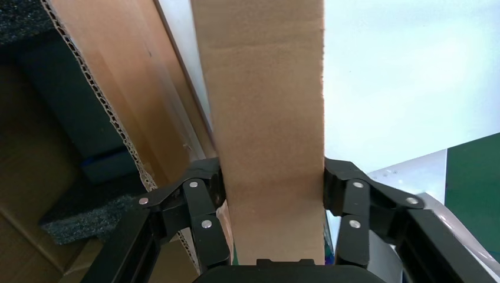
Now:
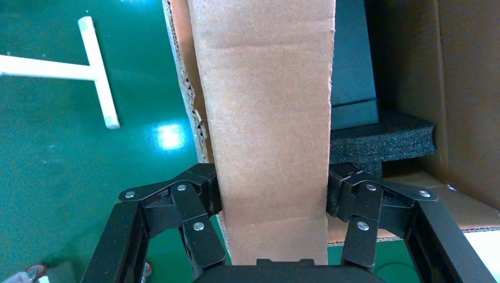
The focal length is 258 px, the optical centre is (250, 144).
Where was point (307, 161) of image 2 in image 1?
moved
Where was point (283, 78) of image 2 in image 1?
moved
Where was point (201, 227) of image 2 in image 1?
on the gripper
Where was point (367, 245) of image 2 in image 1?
on the gripper
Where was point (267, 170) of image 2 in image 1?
moved
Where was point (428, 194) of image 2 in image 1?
on the gripper
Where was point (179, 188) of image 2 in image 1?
on the gripper
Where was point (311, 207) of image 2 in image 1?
moved
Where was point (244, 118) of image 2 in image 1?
moved
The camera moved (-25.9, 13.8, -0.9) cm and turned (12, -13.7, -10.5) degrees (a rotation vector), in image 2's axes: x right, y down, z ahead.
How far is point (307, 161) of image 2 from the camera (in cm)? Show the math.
In image 1: it moved, so can't triangulate
Depth ≈ 12.4 cm
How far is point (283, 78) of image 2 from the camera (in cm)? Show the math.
In image 1: it moved, so can't triangulate
Depth ≈ 10.9 cm
